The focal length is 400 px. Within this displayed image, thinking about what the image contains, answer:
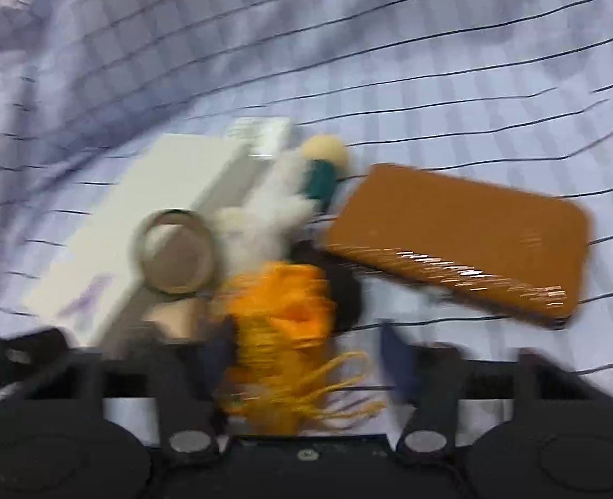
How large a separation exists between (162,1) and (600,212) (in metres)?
0.417

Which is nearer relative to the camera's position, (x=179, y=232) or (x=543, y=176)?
(x=179, y=232)

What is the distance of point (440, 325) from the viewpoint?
19.4 cm

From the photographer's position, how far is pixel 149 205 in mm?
250

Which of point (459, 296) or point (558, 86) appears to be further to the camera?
point (558, 86)

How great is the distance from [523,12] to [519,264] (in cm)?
24.6

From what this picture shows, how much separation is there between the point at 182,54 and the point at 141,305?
288 mm

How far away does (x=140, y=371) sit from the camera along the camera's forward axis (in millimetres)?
83

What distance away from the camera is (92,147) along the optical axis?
1.399ft

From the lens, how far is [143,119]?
41.9 cm

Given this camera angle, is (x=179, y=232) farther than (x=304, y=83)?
No

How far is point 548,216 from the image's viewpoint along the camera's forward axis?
0.636ft

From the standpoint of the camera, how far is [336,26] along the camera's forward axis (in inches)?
13.32

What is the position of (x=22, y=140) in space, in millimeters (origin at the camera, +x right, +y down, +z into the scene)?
(-346, -127, 386)

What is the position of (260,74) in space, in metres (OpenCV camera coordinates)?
(-0.049, -0.183, 0.393)

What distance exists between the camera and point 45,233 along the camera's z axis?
0.353 meters

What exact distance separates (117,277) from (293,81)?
27.1 centimetres
